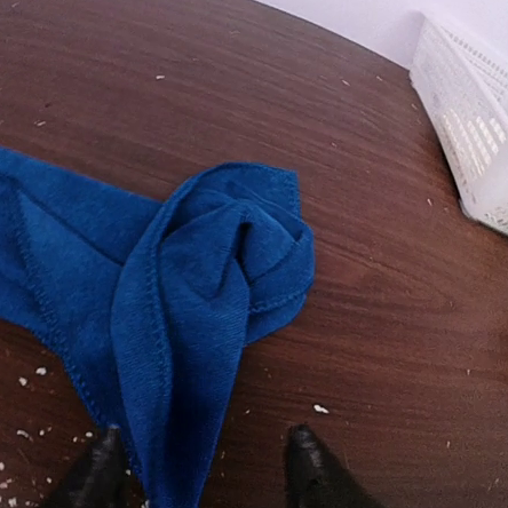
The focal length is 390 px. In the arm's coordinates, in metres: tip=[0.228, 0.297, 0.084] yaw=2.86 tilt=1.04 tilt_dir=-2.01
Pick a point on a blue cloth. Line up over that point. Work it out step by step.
Blue cloth: at (147, 292)
Where the gripper would land: (174, 454)
Offset right in the picture ~ -0.014 m
Offset up in the picture ~ 0.063 m
Picture right, in the arm's axes = (cos(yaw), sin(yaw)) = (cos(2.86), sin(2.86)) = (-0.961, 0.278)
Picture up, in the arm's axes = (-sin(yaw), cos(yaw)) = (-0.278, -0.961)
Move = offset right * picture right + offset up * picture up = -0.014 * (-0.961, 0.278) + 0.063 * (-0.278, -0.961) = (-0.004, -0.064) m
Goal = tip + move = (0.228, 0.297) + (-0.004, -0.064) = (0.224, 0.233) m
Distance to move = sqrt((-0.004)**2 + (-0.064)**2) = 0.064 m
Lined up to begin with (within 0.02 m)? 0.064 >= 0.02, so no
